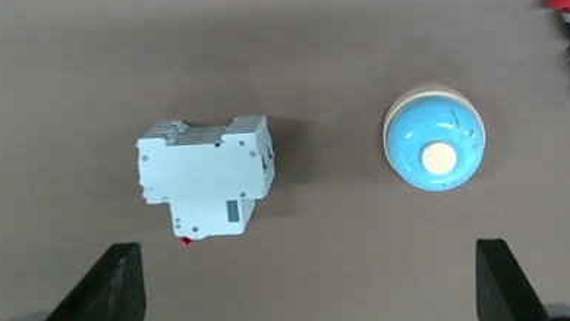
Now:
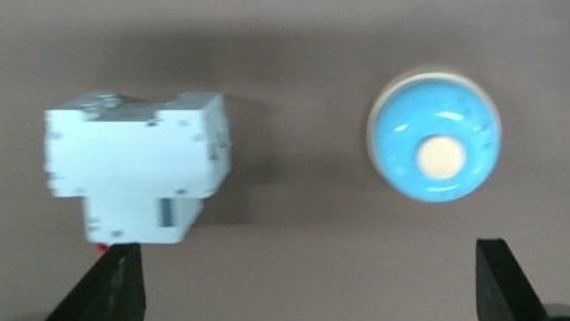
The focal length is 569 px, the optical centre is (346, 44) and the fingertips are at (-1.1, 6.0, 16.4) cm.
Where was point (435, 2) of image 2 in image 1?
[429, 35]
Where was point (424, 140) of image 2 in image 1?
[426, 145]
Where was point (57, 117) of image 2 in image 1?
[145, 144]
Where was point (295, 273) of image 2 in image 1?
[330, 252]
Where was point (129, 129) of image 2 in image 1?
[200, 150]
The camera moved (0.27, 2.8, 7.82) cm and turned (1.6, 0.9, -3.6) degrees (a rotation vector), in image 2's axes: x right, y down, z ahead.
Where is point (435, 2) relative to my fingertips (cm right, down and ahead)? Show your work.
Same point in image 1: (429, 35)
Lens distortion: small
With the camera's turn undone = (429, 35) rotated by (-1.6, -0.9, 3.6) degrees = (420, 56)
Shift in y = 56 − 2 = 54 px
Pixels from centre = 56 − 44 = 12 px
Depth = (focal length × move down − pixels from centre × move ahead) ÷ shift = (569 × 2.8 − 12 × 7.82) ÷ 54 = (1593.2 − 93.84) ÷ 54 = 1499.36 ÷ 54 = 27.8 cm
Right of the camera = (x − centre x) × depth ÷ focal length = (435 − 346) × 27.8 ÷ 569 = 4.3 cm
Down from the camera = (y − centre y) × depth ÷ focal length = (2 − 44) × 27.8 ÷ 569 = -2.1 cm
From the fingertips = (right, down, depth) − fingertips = (4.3, -2.1, 27.8) − (-1.1, 6.0, 16.4) = (5.4, -8.1, 11.4) cm
Would the fingertips close on that exact spot? no
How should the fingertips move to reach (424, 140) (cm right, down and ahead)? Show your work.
Same point in image 1: (426, 145)
Lens distortion: small
With the camera's turn undone = (426, 145) rotated by (-1.6, -0.9, 3.6) degrees = (410, 166)
Shift in y = 166 − 140 = 26 px
Pixels from centre = 166 − 44 = 122 px
Depth = (focal length × move down − pixels from centre × move ahead) ÷ shift = (569 × 2.8 − 122 × 7.82) ÷ 26 = (1593.2 − 954.04) ÷ 26 = 639.16 ÷ 26 = 24.6 cm
Right of the camera = (x − centre x) × depth ÷ focal length = (424 − 346) × 24.6 ÷ 569 = 3.4 cm
Down from the camera = (y − centre y) × depth ÷ focal length = (140 − 44) × 24.6 ÷ 569 = 4.2 cm
From the fingertips = (right, down, depth) − fingertips = (3.4, 4.2, 24.6) − (-1.1, 6.0, 16.4) = (4.5, -1.8, 8.2) cm
Would the fingertips close on that exact spot? no
